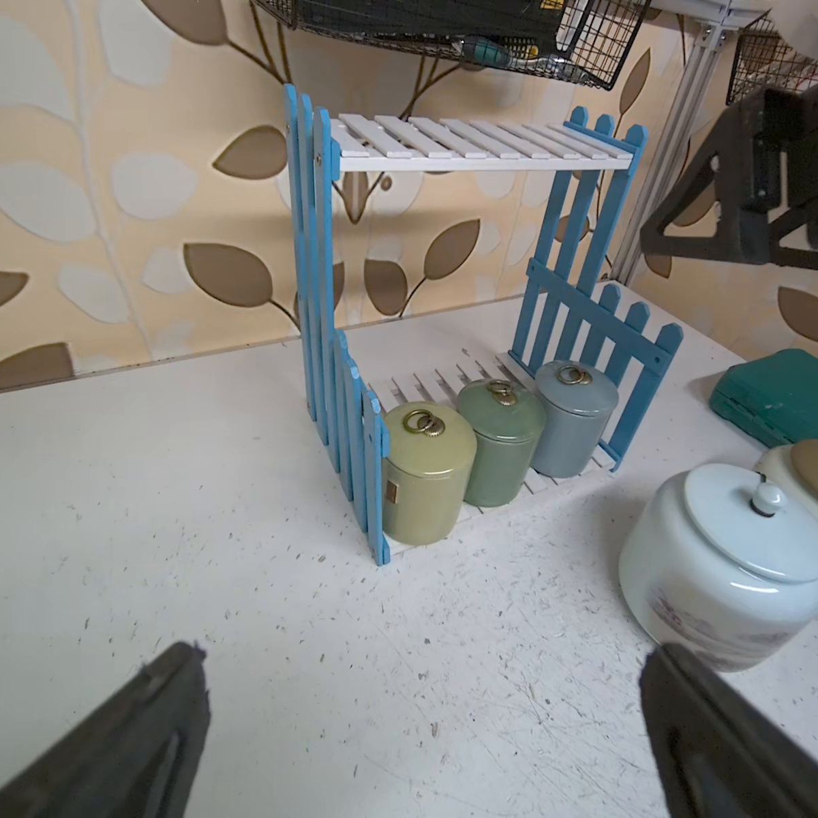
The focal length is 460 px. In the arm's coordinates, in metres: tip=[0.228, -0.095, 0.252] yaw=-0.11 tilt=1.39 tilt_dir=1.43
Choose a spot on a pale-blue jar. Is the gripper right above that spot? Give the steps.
Pale-blue jar: pixel (724, 560)
Spot straight below the gripper: below the image
Gap right in the image ≈ 0.218 m
Gap up in the image ≈ 0.139 m
Image right, in the arm's axes = (cos(yaw), sin(yaw)) = (cos(-0.11), sin(-0.11)) = (0.994, -0.110)
Image up, in the arm's axes = (-sin(yaw), cos(yaw)) = (0.110, 0.994)
Move = gap right × image right + gap up × image up = 0.218 × (0.994, -0.110) + 0.139 × (0.110, 0.994) = (0.232, 0.114) m
Goal = tip + move = (0.228, -0.095) + (0.232, 0.114) = (0.460, 0.019) m
Distance to move = √(0.232² + 0.114²) = 0.258 m
Lined up (within 0.02 m)? 0.258 ≥ 0.02, so no
